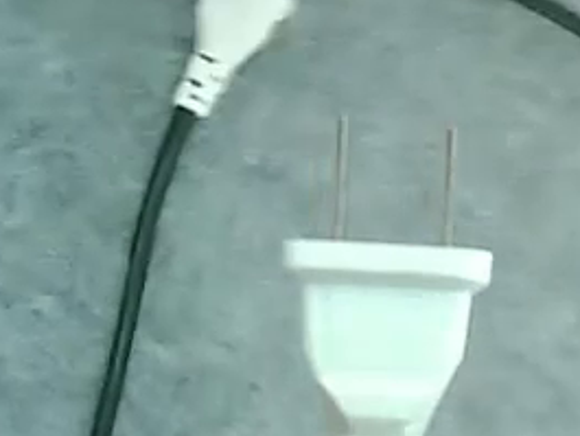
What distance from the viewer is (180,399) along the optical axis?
10.23 inches

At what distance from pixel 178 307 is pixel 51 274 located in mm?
33

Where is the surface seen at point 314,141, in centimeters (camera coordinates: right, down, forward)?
(0.7, -2.1, 27.3)

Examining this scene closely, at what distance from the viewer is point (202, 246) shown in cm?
26.8

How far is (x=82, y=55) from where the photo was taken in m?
0.28

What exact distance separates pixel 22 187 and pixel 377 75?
98 millimetres

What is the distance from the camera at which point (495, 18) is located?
0.917 ft

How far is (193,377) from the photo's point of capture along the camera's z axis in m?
0.26

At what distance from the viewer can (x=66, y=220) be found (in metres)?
0.27

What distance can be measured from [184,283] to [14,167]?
0.05 metres

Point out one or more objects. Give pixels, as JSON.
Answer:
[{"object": "white two-prong plug", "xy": [381, 320]}]

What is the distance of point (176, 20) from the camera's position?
0.28 metres

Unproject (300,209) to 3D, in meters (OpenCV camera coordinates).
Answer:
(0.003, -0.002, 0.269)

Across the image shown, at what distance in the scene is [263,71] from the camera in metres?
0.28

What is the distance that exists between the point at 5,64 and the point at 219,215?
2.64 inches
